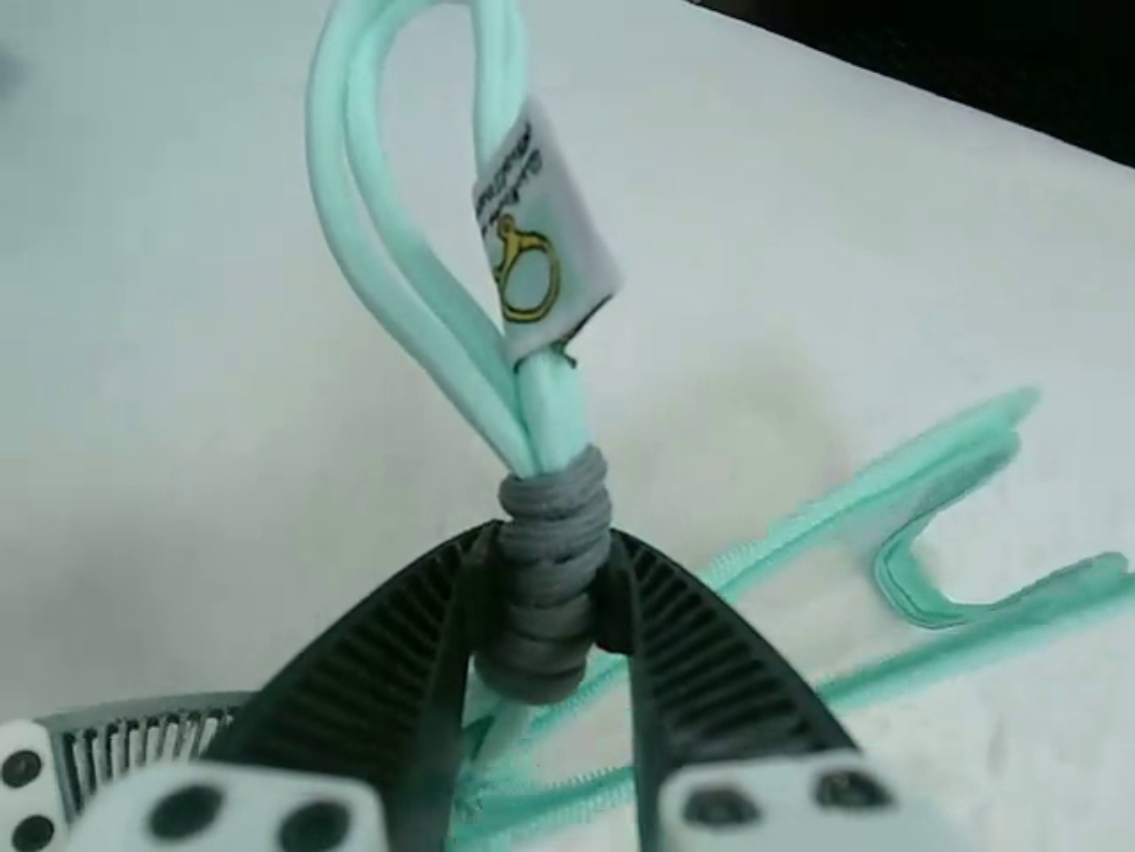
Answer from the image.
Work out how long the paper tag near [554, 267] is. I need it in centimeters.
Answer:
Roughly 3.1 cm at its longest.
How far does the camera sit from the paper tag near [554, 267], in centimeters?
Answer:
Around 11.3 cm.
